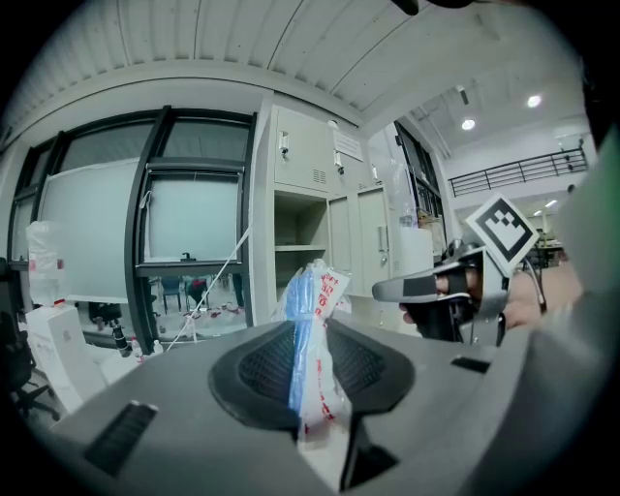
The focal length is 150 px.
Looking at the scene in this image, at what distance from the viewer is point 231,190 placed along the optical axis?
44.55 inches

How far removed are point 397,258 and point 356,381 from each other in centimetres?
104.0

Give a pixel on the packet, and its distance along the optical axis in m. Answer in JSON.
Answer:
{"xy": [317, 288], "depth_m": 0.122}

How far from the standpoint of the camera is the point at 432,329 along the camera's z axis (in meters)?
0.134

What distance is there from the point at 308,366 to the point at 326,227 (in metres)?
0.622

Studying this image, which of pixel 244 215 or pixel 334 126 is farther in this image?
pixel 244 215

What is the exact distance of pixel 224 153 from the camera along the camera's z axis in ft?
3.821

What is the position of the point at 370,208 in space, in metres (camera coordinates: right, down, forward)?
(0.238, -0.153, 0.533)

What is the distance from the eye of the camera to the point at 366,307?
0.749 metres

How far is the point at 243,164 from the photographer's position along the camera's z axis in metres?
1.134

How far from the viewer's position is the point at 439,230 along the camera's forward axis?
7.750 ft

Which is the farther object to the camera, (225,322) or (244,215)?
(225,322)

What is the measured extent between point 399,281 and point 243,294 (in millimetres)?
1263

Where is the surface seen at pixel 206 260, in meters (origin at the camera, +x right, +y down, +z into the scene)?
(-0.818, 0.097, 1.030)

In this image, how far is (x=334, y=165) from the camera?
2.237 feet

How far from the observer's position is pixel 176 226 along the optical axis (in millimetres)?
923

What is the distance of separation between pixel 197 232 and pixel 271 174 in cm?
90.5

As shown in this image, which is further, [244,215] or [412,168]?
[412,168]
